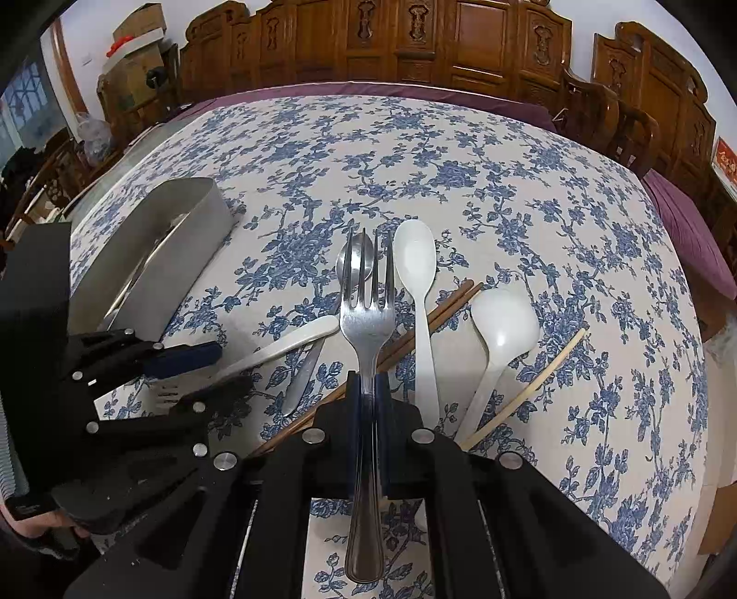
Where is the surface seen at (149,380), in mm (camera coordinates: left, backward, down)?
(181, -180, 58)

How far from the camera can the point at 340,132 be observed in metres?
0.360

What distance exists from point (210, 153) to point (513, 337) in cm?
51.5

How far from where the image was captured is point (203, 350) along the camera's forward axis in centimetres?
16.9

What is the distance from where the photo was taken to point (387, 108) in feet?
1.329

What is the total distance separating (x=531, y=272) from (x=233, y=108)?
2.329 feet

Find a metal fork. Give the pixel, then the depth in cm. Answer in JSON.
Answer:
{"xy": [367, 322], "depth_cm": 13.8}

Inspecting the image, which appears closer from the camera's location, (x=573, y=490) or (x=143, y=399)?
(x=573, y=490)

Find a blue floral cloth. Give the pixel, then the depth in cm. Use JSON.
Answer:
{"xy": [414, 161], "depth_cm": 29.9}

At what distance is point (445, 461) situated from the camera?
67 mm

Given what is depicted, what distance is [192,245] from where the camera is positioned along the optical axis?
0.212 metres

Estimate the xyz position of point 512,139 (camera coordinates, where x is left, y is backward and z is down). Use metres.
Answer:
(-0.226, -0.339, -0.266)

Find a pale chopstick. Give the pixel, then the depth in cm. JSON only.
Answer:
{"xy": [529, 387], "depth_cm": 15.7}

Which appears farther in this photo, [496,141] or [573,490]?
[496,141]

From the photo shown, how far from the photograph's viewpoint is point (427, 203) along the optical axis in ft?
0.843

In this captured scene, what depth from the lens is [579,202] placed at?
25.8 centimetres

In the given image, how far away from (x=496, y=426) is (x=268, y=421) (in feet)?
0.466

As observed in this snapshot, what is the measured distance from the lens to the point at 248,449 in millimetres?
154

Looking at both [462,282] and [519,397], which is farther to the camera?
[462,282]

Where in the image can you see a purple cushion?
[691,230]

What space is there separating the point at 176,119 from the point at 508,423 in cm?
183.1
